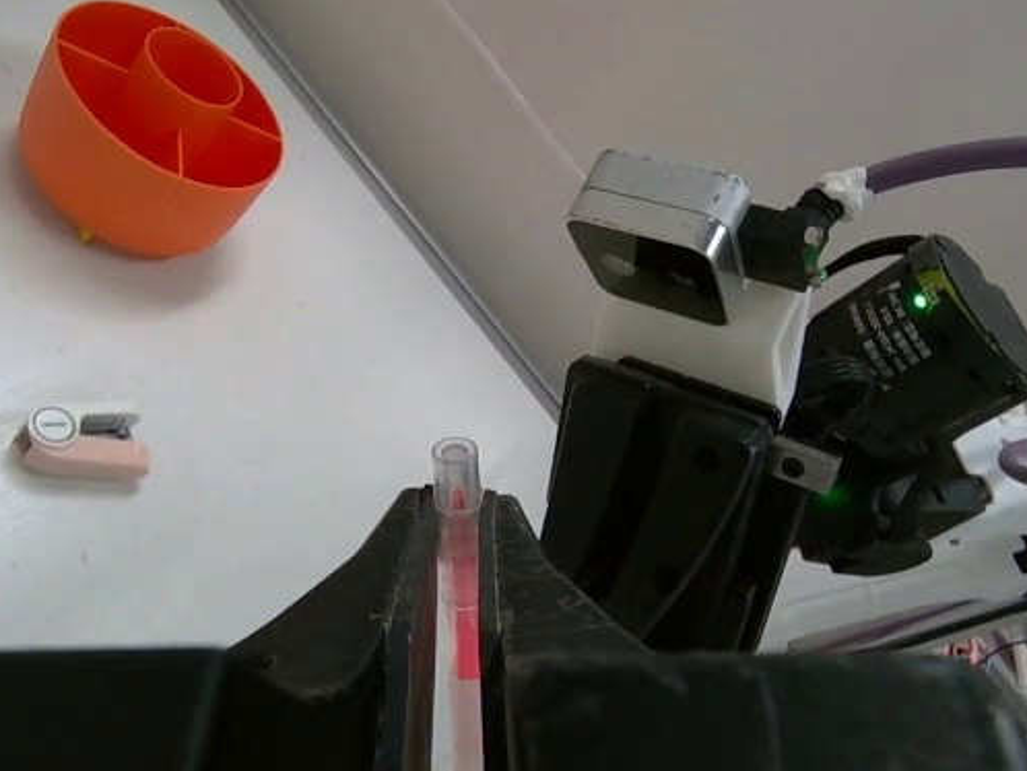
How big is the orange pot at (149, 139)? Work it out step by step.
Real size ~ 14.2 cm
Edge pixels: (70, 218), (209, 44)
Apparent size = sqrt((209 - 70)**2 + (218 - 44)**2) = 223 px
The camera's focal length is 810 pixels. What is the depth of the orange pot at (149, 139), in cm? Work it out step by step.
Distance = focal length * real size / apparent size = 810 * 14.2 / 223 = 51.6 cm
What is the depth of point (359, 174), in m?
0.785
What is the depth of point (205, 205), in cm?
50.2
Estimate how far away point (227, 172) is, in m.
0.545
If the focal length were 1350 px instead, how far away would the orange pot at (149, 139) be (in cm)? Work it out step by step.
Distance = focal length * real size / apparent size = 1350 * 14.2 / 223 = 86.0 cm
